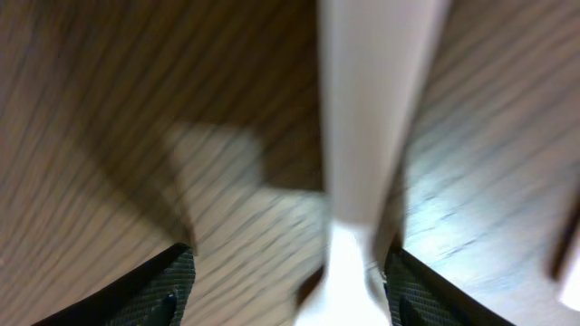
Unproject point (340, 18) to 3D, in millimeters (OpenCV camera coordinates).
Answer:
(11, -30, 61)

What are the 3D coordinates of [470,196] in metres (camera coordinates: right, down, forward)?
(0.051, 0.009, 0.081)

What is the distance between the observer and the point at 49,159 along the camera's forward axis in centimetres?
8.4

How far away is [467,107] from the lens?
6.8cm

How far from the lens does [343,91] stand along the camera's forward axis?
6.8 cm

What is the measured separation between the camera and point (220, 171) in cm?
8.2

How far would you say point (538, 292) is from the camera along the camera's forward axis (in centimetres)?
9.9

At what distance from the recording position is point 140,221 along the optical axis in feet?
0.309

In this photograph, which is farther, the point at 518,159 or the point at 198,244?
the point at 198,244

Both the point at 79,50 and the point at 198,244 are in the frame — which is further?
the point at 198,244

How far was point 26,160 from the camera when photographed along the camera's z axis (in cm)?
8.5

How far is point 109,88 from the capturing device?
7.2 cm

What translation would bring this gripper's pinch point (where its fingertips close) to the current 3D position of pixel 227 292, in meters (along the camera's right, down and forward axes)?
(-0.022, 0.014, 0.015)

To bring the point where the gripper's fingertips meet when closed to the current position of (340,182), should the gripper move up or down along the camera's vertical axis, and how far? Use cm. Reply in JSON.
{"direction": "up", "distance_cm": 2.9}

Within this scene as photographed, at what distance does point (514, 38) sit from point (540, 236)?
0.061 m

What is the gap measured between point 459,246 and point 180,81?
0.093 m

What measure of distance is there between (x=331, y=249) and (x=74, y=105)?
8.3cm

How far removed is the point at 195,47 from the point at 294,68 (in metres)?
0.023

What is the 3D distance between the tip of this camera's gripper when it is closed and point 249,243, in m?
0.015

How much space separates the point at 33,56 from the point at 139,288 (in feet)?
0.198

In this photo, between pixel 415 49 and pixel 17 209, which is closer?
pixel 415 49

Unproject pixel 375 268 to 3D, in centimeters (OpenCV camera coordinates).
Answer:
(2.9, 3.6, 9.8)

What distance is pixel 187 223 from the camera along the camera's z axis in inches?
3.66

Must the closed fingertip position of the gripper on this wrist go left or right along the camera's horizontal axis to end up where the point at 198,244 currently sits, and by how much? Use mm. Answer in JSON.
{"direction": "left", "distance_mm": 29}

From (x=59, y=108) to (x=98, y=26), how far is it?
26mm
